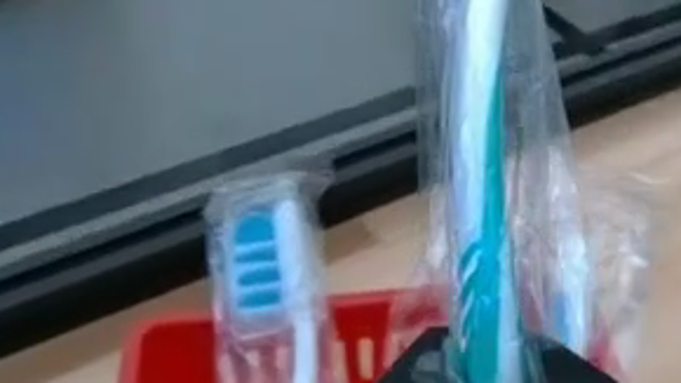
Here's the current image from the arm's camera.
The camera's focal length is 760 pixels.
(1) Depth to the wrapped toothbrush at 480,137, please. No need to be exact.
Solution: 108 millimeters
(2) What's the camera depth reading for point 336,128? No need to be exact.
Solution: 1715 millimeters
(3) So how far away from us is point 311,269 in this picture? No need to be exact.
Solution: 175 millimeters
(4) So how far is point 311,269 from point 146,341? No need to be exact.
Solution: 42 millimeters
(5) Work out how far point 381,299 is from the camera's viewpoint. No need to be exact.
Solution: 176 millimeters
